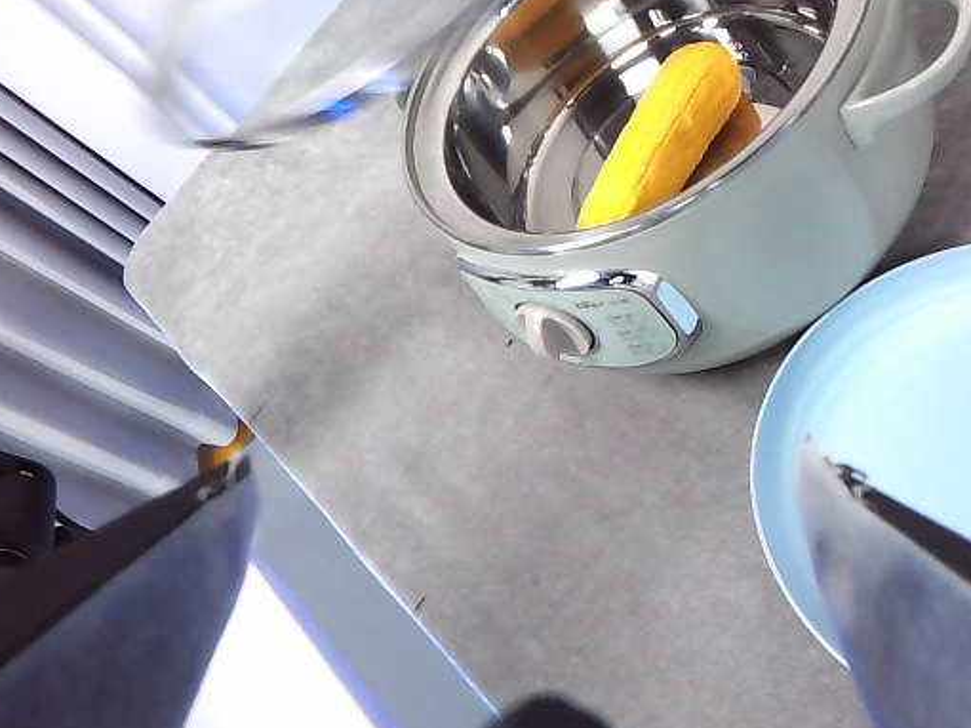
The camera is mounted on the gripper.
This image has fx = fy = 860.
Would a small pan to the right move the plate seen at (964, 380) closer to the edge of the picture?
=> no
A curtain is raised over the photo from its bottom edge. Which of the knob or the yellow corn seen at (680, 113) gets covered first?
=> the knob
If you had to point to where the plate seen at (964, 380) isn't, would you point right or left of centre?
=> left
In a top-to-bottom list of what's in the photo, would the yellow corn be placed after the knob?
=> no
